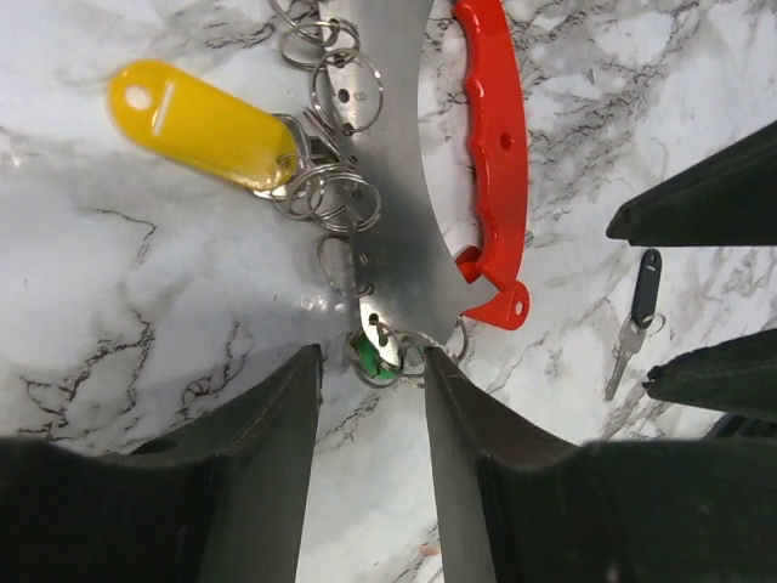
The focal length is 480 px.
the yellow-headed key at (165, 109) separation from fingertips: 8.9 cm.
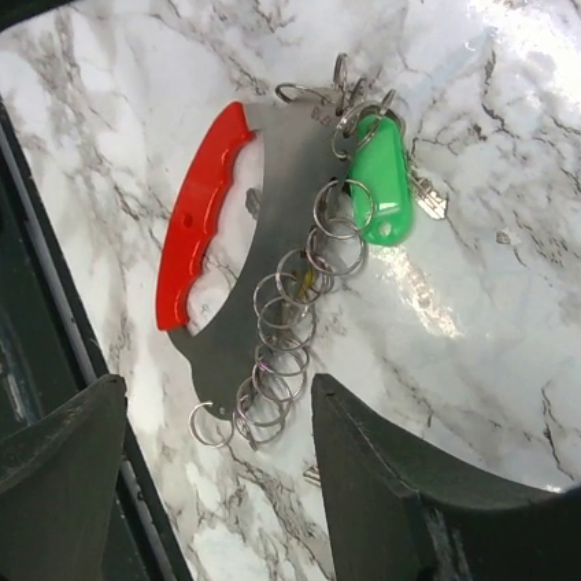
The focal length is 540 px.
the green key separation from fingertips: 10.7 cm.
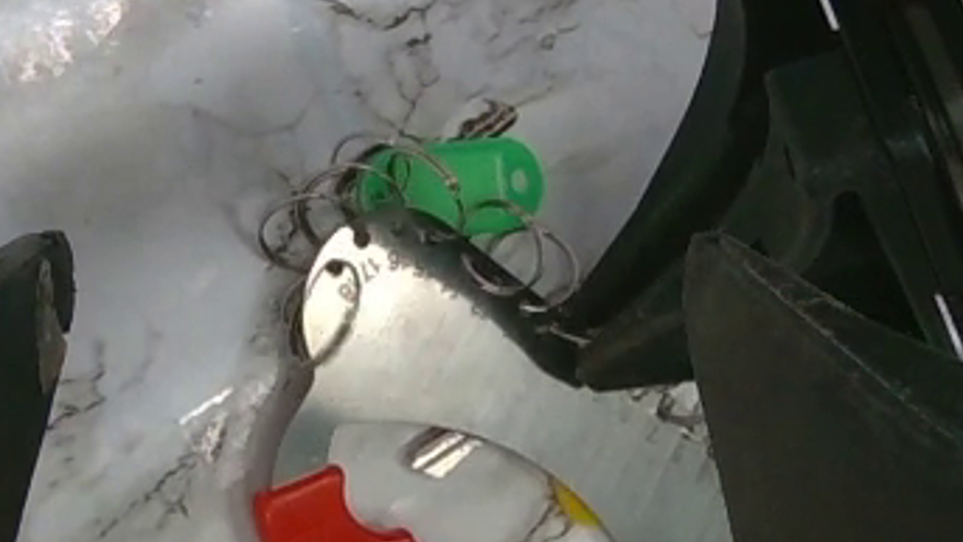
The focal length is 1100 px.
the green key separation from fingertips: 11.5 cm.
